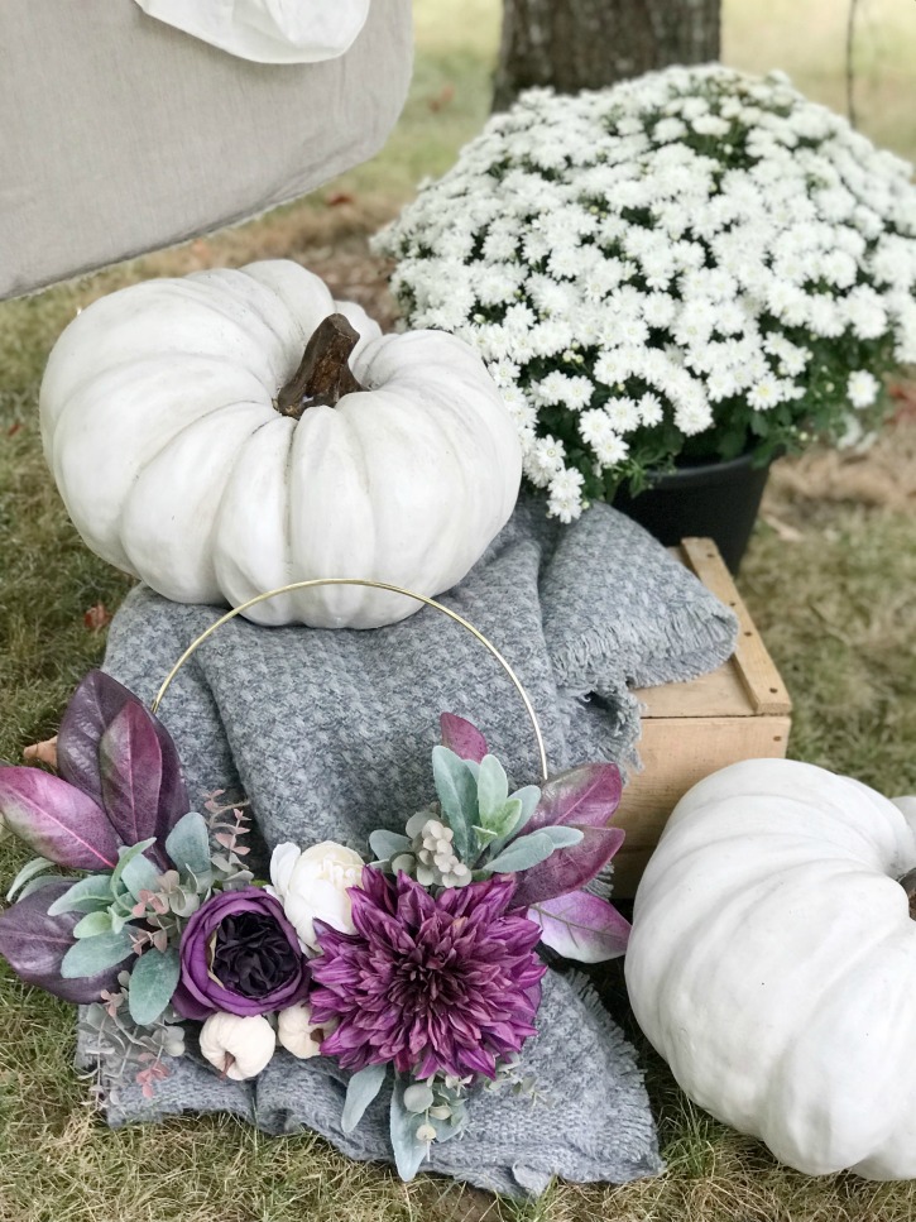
**Kindly provide the distance between the black plastic pot at pixel 703,504 and the wooden crate at pixel 700,723. Report lengths in m. Digits only.**
0.33

**Estimate how far the white pumpkin at pixel 264,469 lies from the gold metal ring at pixel 370,585 in the physical scene. Report lengths in m. Digits only.**
0.12

**Which has the lower depth value, the wooden crate or the black plastic pot?**
wooden crate

**how long the white pumpkin at pixel 264,469 is (m)? Digits only.**
0.38

